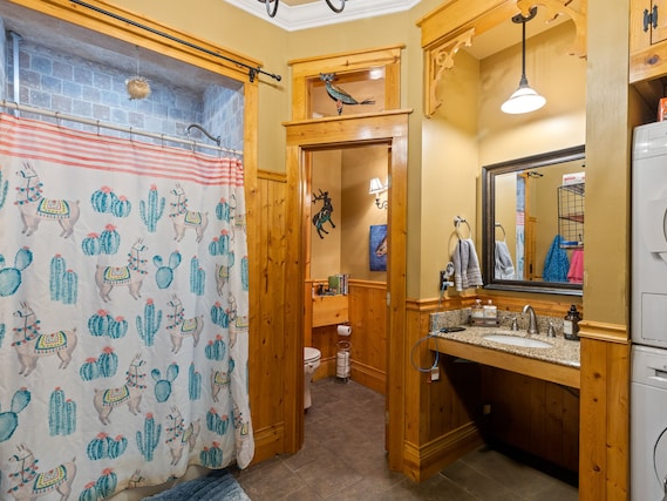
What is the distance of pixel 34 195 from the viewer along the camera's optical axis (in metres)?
1.56

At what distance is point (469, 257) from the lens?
2.37 metres

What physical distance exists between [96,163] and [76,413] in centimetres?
120

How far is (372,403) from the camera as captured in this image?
3.20 meters

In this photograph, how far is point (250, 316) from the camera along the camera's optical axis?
87.9 inches

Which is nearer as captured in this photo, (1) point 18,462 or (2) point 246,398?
(1) point 18,462

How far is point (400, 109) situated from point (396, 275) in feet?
3.39

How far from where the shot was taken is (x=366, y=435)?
261 centimetres

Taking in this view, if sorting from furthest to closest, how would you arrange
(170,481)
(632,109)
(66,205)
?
(170,481) > (66,205) > (632,109)

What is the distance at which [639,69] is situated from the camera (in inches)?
51.2

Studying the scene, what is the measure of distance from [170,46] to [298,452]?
263cm

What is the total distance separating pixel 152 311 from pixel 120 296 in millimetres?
178

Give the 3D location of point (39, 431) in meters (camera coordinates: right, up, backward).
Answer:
(-1.32, -0.81, -1.57)

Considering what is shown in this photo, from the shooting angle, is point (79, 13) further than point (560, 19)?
No

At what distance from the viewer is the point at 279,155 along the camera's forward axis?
7.78 feet

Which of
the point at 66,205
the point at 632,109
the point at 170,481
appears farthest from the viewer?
the point at 170,481

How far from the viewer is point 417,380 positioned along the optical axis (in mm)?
2112

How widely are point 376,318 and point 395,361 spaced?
1337 mm

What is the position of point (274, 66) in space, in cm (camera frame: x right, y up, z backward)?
(-39, 124, -235)

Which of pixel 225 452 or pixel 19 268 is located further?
pixel 225 452

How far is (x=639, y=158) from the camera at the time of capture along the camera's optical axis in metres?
1.31

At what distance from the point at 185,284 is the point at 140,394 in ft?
2.00

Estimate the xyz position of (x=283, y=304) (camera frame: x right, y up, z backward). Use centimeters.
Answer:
(-34, -37, -237)
